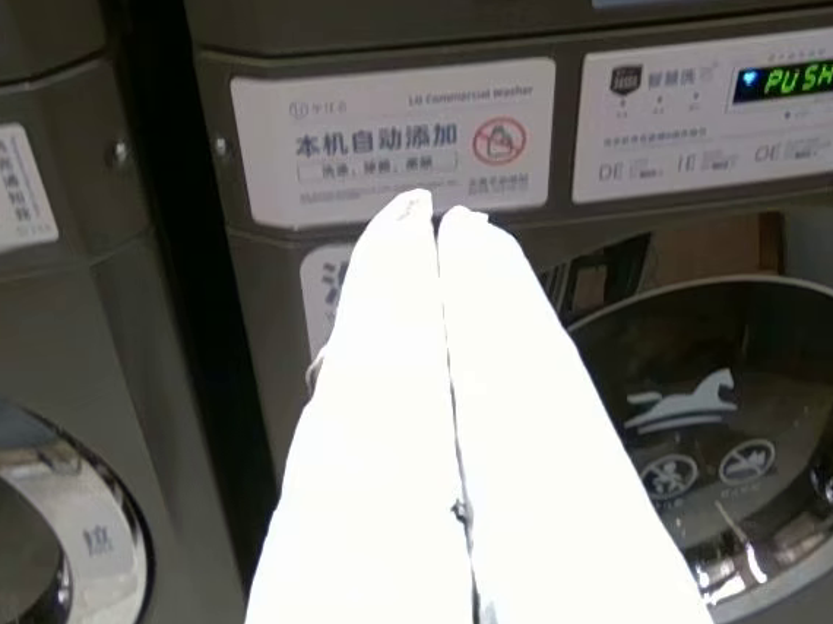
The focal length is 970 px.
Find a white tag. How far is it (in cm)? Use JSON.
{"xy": [355, 138], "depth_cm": 58.3}
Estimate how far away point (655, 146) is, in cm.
60.4
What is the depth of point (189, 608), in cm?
90.9
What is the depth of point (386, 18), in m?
0.534
